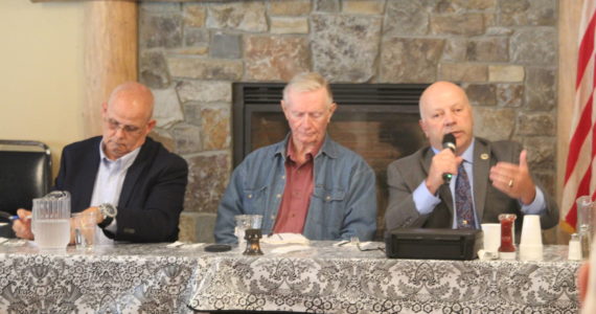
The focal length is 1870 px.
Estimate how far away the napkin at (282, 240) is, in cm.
559.8
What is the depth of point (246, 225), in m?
5.375
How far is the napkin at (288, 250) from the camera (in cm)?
518.7
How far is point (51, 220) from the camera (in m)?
5.340
